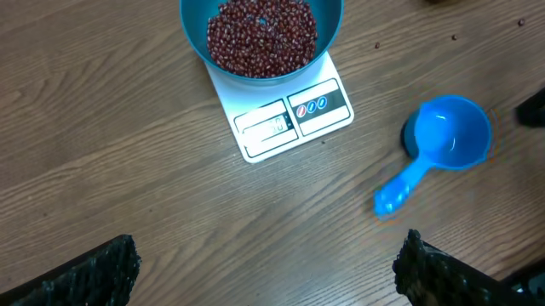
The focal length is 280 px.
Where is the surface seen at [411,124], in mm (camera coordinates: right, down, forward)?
(171, -36, 341)

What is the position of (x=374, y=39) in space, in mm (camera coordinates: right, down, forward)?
(141, -161, 386)

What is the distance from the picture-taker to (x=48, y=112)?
1.220ft

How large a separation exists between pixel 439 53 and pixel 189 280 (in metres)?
0.45

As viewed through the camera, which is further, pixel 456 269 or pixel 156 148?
pixel 156 148

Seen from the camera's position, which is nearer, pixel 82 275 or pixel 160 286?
pixel 82 275

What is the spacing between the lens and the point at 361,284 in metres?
0.34

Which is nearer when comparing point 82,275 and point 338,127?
point 82,275

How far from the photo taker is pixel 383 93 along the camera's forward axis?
376 mm

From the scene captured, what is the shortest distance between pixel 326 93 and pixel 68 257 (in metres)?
0.39

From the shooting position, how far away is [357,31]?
38.7 cm

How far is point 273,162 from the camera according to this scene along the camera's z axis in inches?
14.32

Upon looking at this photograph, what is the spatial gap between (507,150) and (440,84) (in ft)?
0.40

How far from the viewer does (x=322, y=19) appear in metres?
0.33

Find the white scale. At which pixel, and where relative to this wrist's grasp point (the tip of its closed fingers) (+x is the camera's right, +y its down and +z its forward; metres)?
(289,119), offset (0.022, -0.078, 0.258)

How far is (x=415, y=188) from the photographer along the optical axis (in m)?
0.36

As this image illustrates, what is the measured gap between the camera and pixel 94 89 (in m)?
0.38

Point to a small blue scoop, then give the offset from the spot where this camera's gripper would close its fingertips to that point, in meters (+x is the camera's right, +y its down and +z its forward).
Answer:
(447, 136), offset (0.230, -0.057, 0.266)

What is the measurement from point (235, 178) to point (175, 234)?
104mm

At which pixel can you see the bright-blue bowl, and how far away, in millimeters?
(195, 47), 274 millimeters
